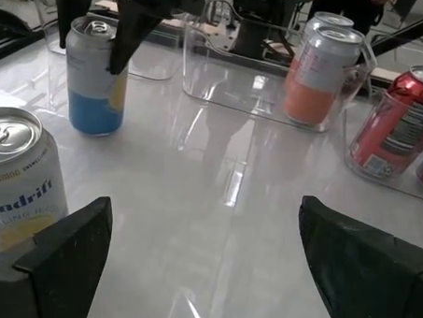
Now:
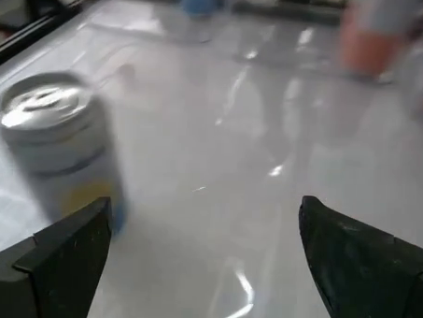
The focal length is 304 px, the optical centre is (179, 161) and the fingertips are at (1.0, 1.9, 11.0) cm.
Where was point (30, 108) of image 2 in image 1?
out of view
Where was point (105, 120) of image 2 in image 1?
[51, 157]
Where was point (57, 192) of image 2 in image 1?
out of view
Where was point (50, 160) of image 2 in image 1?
out of view
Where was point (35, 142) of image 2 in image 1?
out of view
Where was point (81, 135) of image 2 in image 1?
[25, 173]
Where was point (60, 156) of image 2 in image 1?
[0, 193]
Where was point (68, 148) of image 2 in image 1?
[10, 185]
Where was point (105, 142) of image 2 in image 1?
[50, 178]
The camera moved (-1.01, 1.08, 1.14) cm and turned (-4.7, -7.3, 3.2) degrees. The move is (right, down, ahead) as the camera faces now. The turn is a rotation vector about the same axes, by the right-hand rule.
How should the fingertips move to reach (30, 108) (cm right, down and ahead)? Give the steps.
Same point in image 1: out of view, so can't triangulate
Depth ~ 17.0 cm
Right of the camera = (x - centre x) * depth / focal length = (30 - 179) * 17.0 / 304 = -8.3 cm
Down from the camera = (y - centre y) * depth / focal length = (108 - 161) * 17.0 / 304 = -3.0 cm
Offset = (right, down, depth) - fingertips = (-8.3, -3.0, 17.0) - (1.0, 1.9, 11.0) = (-9.3, -4.9, 6.0) cm
Between the fingers? no
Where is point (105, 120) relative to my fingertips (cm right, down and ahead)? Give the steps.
Same point in image 1: (51, 157)
Lens distortion: small
Corrected for the turn = (51, 157) rotated by (4.7, 7.3, -3.2) degrees = (93, 139)
Disparity in y = 139 - 120 = 19 px
Pixels from centre = 139 - 161 = -22 px
Depth = (focal length * move down - pixels from centre * move ahead) / disparity = (304 * 1.08 - (-22) * 1.14) / 19 = (328.32 - (-25.08)) / 19 = 353.4 / 19 = 18.6 cm
Right of the camera = (x - centre x) * depth / focal length = (105 - 179) * 18.6 / 304 = -4.5 cm
Down from the camera = (y - centre y) * depth / focal length = (120 - 161) * 18.6 / 304 = -2.5 cm
Offset = (right, down, depth) - fingertips = (-4.5, -2.5, 18.6) - (1.0, 1.9, 11.0) = (-5.5, -4.4, 7.6) cm
Between the fingers? no
